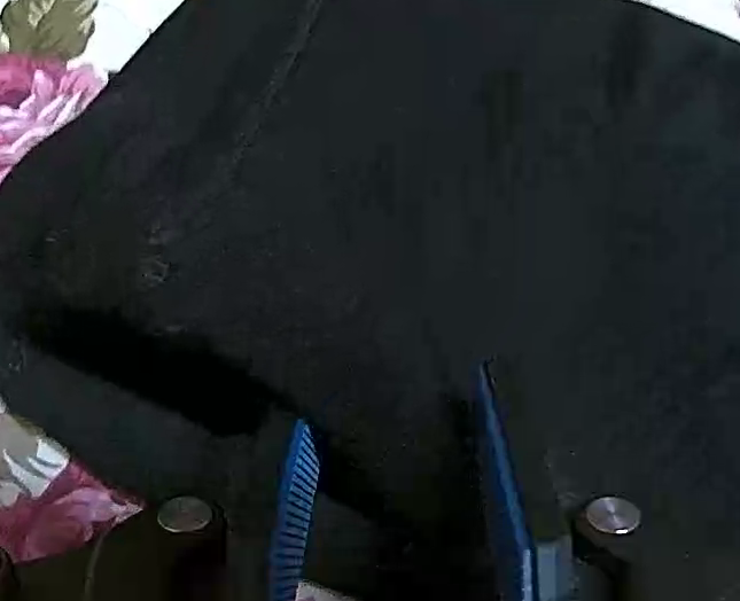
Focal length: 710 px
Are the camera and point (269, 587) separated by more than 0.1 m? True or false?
False
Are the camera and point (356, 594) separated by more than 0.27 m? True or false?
False
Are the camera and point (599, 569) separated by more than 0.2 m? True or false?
False
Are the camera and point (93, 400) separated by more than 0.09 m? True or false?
True
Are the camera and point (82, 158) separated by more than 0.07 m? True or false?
True
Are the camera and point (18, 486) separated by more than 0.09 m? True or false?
True
